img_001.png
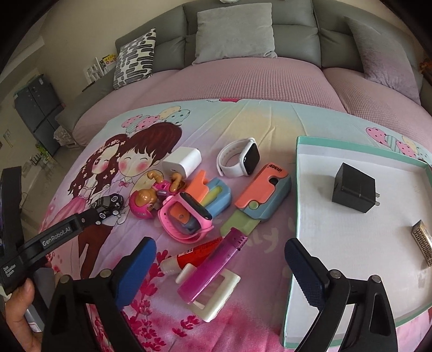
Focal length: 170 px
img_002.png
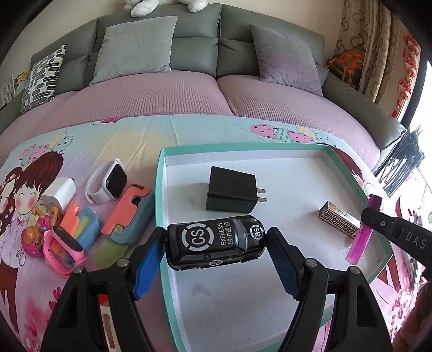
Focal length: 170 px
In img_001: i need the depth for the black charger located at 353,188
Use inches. 5.3 inches
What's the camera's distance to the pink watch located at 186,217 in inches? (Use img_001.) 7.1 inches
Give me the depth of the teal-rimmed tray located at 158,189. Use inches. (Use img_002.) 6.4 inches
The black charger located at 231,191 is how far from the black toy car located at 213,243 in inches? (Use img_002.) 3.1 inches
